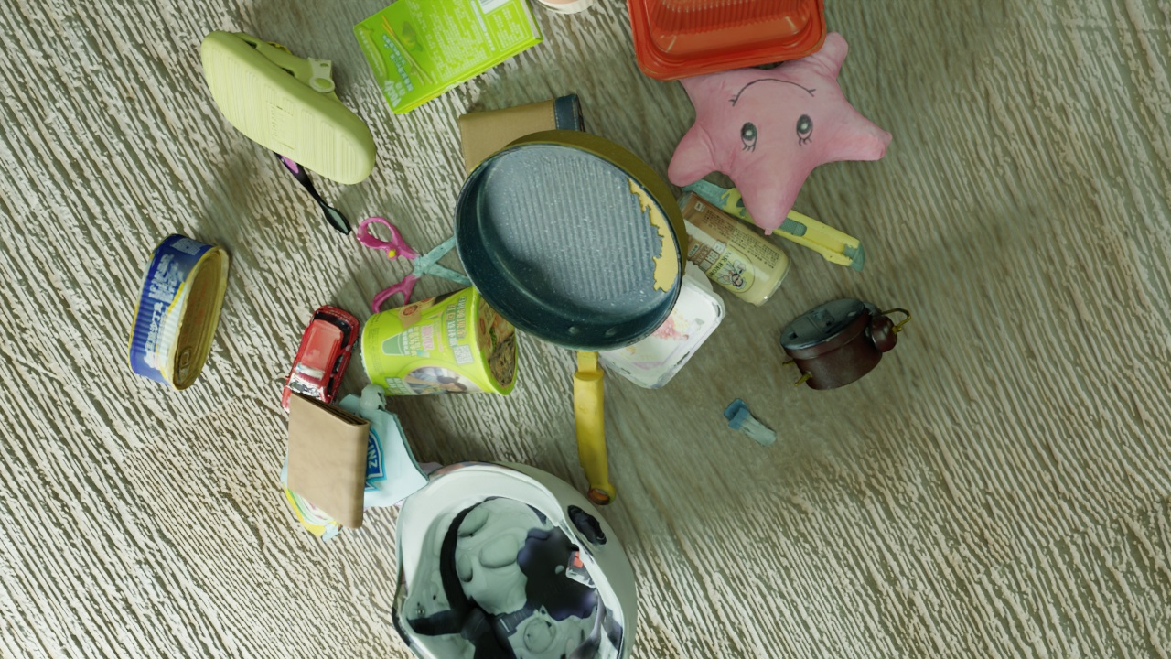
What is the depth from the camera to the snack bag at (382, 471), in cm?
80.6
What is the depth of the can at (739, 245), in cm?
77.4
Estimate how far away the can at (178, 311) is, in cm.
81.0
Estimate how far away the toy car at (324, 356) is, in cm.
83.0
